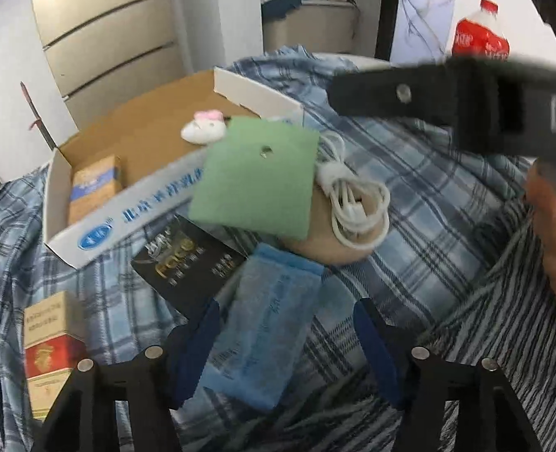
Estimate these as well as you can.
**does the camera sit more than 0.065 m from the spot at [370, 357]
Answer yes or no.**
yes

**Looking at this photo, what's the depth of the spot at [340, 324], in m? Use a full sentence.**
Seen from the camera, the spot at [340, 324] lies at a depth of 0.133 m.

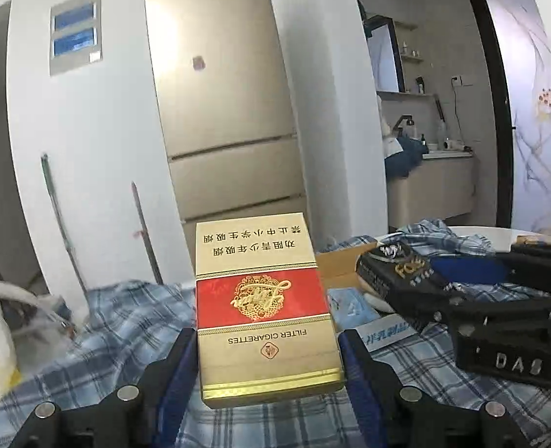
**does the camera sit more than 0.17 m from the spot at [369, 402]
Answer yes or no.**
no

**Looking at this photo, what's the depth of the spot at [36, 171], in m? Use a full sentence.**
Seen from the camera, the spot at [36, 171] lies at a depth of 1.266 m.

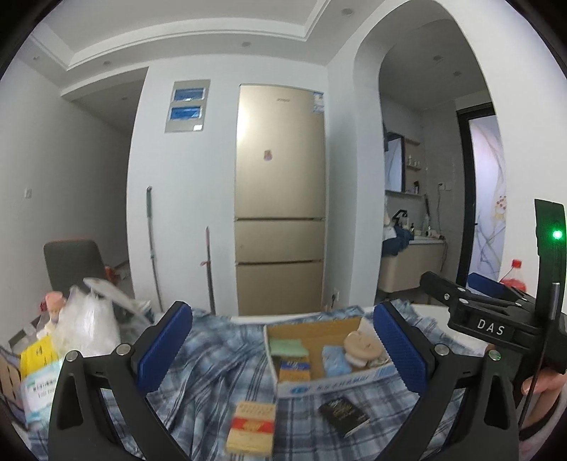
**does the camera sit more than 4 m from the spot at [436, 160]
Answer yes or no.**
no

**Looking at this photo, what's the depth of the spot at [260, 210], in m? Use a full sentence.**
Seen from the camera, the spot at [260, 210] lies at a depth of 1.174 m.

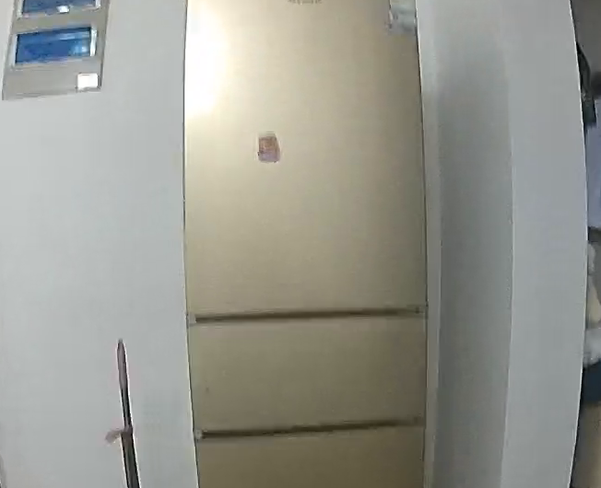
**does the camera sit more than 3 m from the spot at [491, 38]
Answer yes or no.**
no

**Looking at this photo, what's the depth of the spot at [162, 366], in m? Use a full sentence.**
Seen from the camera, the spot at [162, 366] lies at a depth of 1.626 m.

